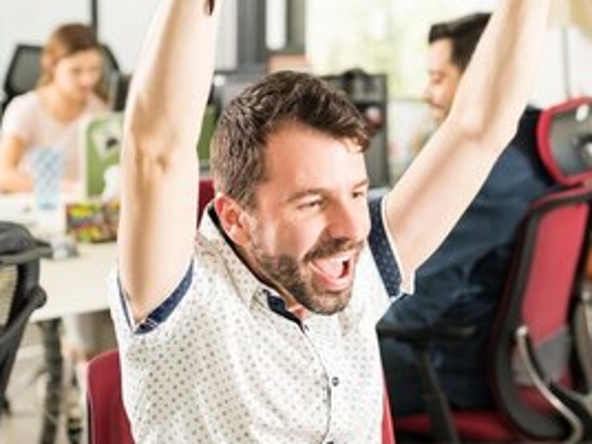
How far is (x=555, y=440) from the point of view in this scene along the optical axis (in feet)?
11.5

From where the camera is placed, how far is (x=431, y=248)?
6.29 feet

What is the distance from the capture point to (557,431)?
350cm

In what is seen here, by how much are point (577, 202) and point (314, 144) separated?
1890mm

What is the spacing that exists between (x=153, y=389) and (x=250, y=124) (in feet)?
0.99

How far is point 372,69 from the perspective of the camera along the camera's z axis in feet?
25.1

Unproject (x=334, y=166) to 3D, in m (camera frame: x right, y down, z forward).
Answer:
(0.04, -0.06, 1.63)

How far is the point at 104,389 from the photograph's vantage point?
204 centimetres

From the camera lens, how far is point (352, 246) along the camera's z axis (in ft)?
5.32

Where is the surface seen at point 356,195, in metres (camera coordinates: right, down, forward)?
(0.06, -0.03, 1.65)

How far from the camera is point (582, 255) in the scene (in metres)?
3.59

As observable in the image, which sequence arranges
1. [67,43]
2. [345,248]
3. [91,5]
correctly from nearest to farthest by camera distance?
[345,248], [67,43], [91,5]

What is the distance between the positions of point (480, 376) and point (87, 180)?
1649 mm

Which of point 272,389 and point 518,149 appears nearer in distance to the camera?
point 272,389

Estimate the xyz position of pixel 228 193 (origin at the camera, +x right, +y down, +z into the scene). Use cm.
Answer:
(-7, -3, 168)

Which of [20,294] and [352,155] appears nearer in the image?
[352,155]

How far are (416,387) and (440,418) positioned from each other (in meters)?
0.11

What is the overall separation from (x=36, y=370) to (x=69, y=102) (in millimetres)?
967

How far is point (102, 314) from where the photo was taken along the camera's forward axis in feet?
14.2

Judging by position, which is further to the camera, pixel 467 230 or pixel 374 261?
pixel 467 230

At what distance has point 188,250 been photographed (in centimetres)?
159

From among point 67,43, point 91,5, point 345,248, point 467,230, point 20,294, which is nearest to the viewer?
point 345,248

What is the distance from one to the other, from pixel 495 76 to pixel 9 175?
3.70 meters
